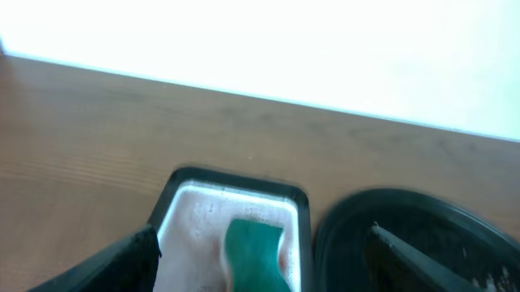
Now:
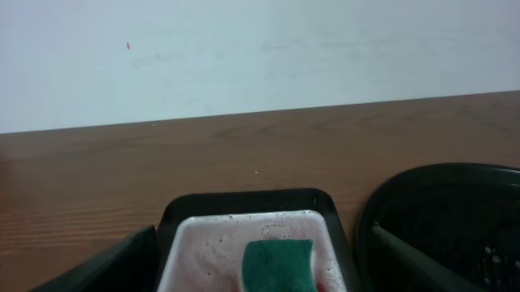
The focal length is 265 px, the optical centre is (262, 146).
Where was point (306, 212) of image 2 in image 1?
[285, 204]
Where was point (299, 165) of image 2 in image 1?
[288, 159]
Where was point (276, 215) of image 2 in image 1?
[260, 201]
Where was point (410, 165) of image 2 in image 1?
[380, 184]
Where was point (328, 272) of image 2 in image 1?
[290, 255]
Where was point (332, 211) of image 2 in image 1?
[306, 208]
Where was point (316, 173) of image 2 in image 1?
[300, 171]
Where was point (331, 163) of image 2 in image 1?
[316, 165]
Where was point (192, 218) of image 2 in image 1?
[190, 186]
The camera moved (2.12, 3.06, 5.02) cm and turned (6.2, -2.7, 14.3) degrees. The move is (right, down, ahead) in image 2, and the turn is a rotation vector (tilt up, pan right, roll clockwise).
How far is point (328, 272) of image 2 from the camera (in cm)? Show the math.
In image 1: (290, 255)
Lens distortion: small
Without the rotation = (290, 255) rotated by (-6.2, 2.7, -14.3) degrees = (336, 278)
Shift in x = 336 - 328 = 8 px, too small to triangulate
Depth by eye: about 25.1 cm
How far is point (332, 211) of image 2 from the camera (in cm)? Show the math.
In image 1: (306, 208)
Lens distortion: small
Without the rotation = (306, 208) rotated by (-6.2, 2.7, -14.3) degrees = (339, 225)
Shift in y = 225 - 211 = 14 px
Pixels from centre = 225 - 146 = 79 px
Depth = (focal length * move down - pixels from centre * move ahead) / shift = (265 * 3.06 - 79 * 5.02) / 14 = (810.9 - 396.58) / 14 = 414.32 / 14 = 29.6 cm
